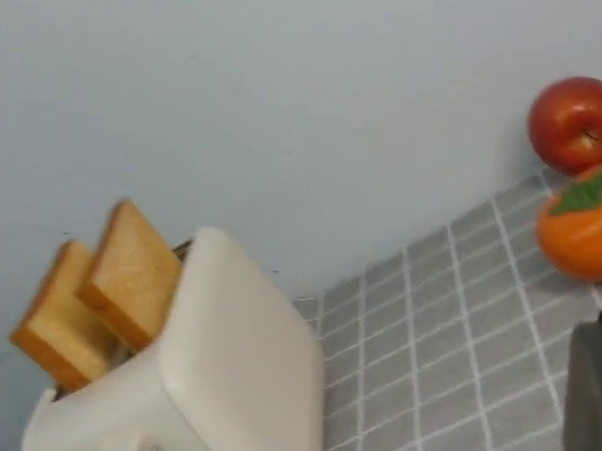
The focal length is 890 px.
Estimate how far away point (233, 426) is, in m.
0.52
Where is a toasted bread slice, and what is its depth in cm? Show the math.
Location: (62, 334)
Edge pixels: (34, 296), (117, 343)
Apparent span = √((117 - 34)² + (343 - 296)²) = 95 px
Real span ≈ 6.2 cm
Distance from the camera = focal length · real span / apparent span = 890 · 6.2 / 95 = 58.1 cm
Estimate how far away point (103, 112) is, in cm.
82.6
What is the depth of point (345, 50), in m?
0.78
